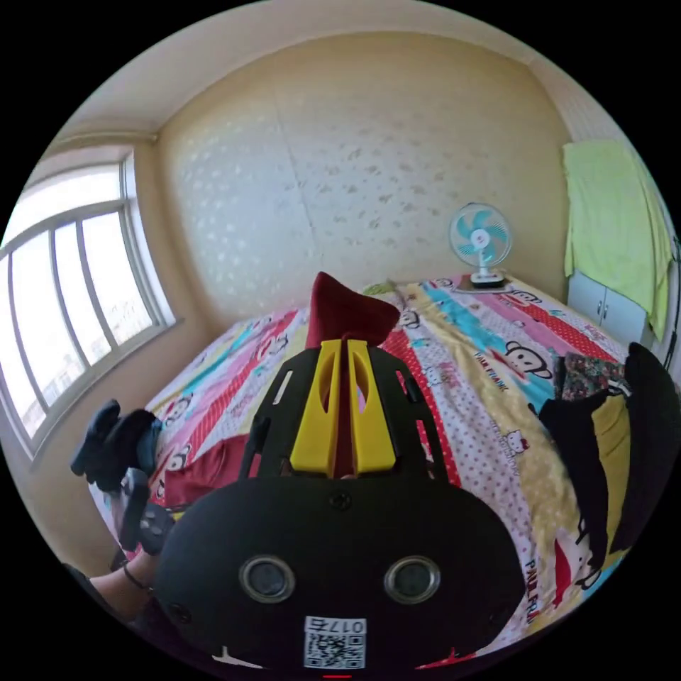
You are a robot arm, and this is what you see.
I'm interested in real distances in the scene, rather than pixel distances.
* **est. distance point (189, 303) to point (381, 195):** 181 cm.
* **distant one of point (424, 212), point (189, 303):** Point (189, 303).
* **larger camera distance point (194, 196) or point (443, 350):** Point (194, 196).
